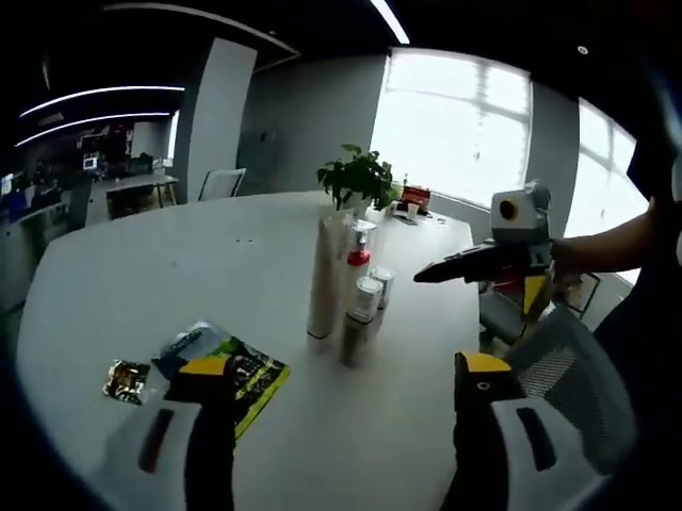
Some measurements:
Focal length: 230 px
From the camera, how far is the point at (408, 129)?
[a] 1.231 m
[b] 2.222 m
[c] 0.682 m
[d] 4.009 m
b
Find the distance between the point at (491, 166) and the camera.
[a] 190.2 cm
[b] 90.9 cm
a
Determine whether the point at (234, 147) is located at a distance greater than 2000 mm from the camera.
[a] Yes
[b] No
a
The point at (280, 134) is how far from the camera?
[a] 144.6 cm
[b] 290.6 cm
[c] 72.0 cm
b
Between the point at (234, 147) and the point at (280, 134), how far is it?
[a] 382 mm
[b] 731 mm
b
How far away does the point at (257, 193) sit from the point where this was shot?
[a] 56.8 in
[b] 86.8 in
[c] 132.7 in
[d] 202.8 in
c
